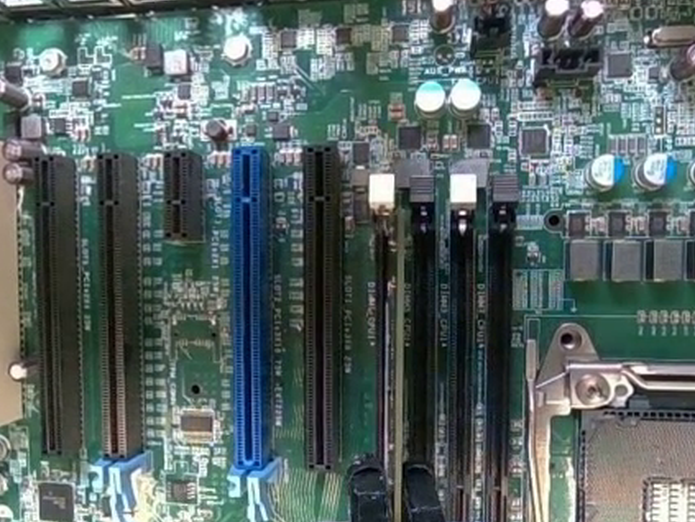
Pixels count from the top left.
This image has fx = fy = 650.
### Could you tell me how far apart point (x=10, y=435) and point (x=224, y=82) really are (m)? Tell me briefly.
About 0.130m, straight-line.

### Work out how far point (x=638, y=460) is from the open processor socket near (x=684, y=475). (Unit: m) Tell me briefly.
Around 0.012m.

